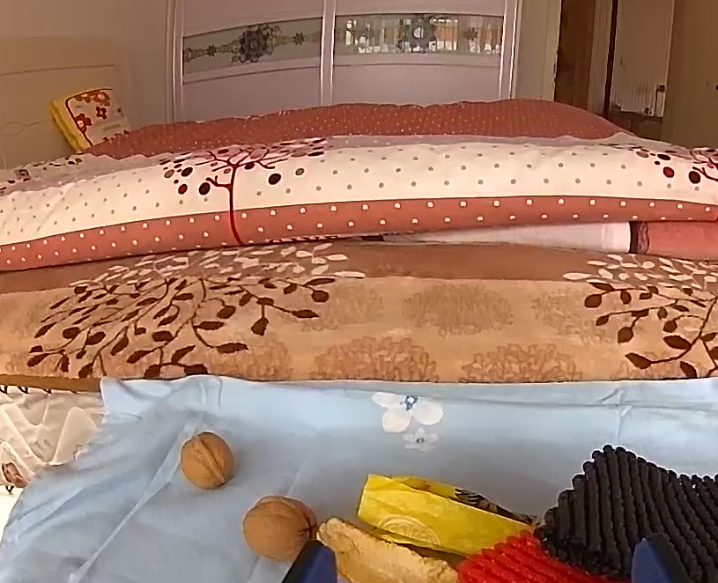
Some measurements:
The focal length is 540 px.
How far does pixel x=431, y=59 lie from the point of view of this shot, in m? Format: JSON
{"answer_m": 2.433}

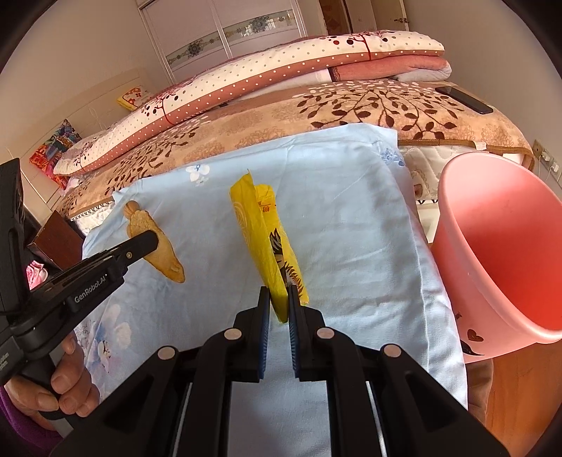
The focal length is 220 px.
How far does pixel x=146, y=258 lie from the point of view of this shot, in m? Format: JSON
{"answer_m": 0.162}

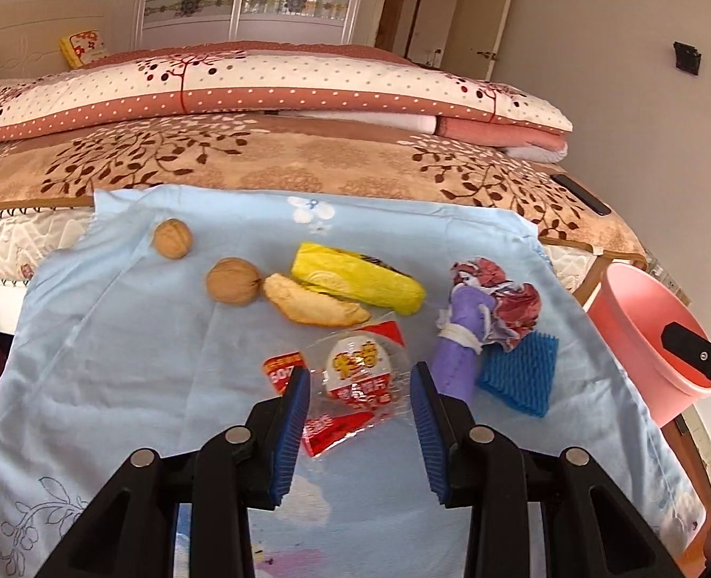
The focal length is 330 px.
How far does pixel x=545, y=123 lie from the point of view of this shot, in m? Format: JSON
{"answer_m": 0.580}

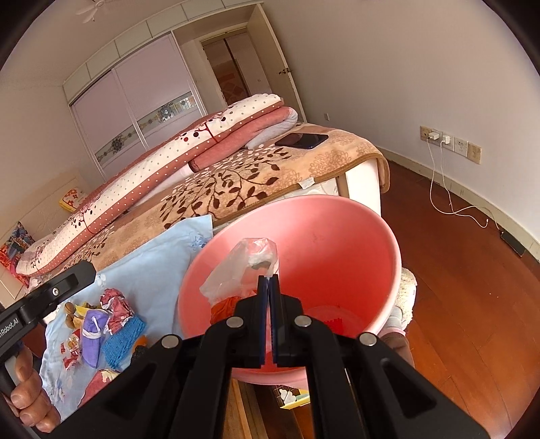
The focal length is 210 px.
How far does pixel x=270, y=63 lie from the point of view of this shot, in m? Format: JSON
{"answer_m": 2.205}

